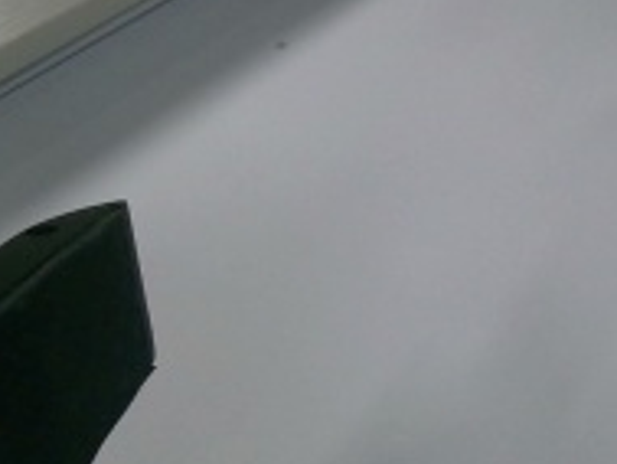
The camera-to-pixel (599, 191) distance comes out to 18.4 centimeters.
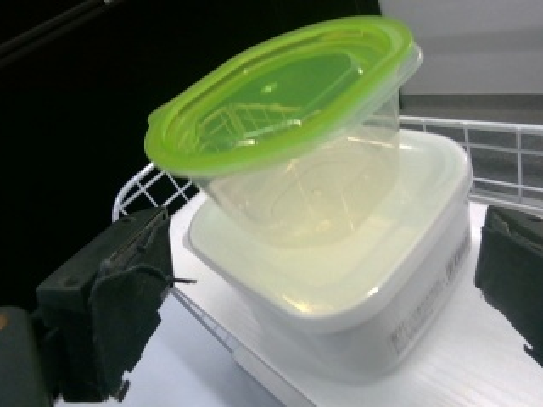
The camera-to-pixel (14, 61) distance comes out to 93.4 centimeters.
